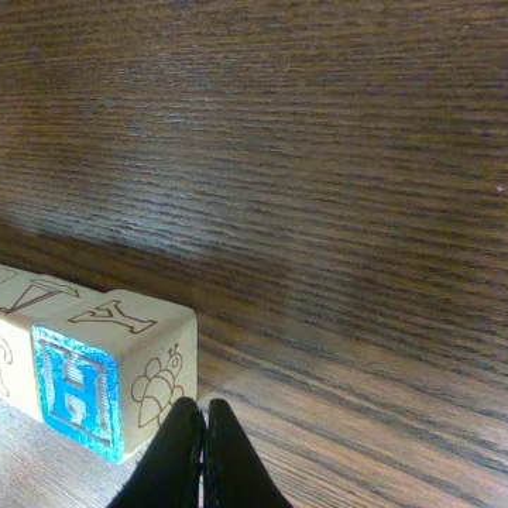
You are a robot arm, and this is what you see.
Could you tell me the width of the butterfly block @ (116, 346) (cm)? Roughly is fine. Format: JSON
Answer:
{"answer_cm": 4}
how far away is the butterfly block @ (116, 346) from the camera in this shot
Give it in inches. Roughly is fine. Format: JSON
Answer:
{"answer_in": 4}
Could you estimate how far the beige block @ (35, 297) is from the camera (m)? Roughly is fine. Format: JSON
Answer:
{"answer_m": 0.14}
